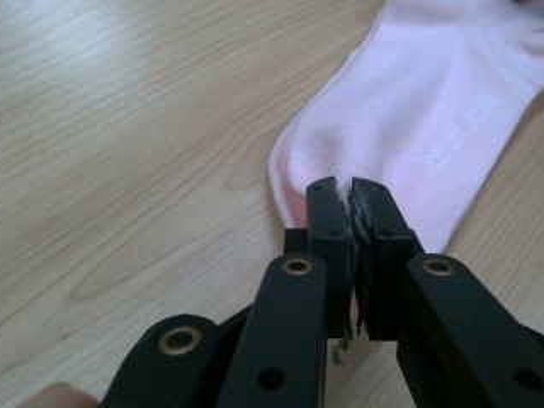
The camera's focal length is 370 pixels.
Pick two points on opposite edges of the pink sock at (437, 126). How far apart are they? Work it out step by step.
Real size ≈ 7.6 cm
Edges: (349, 62), (492, 166)
Size in the image = √((492 - 349)² + (166 - 62)²) = 177 px
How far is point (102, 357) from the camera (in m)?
0.10
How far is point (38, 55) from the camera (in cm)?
14.9
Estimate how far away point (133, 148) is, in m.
0.13
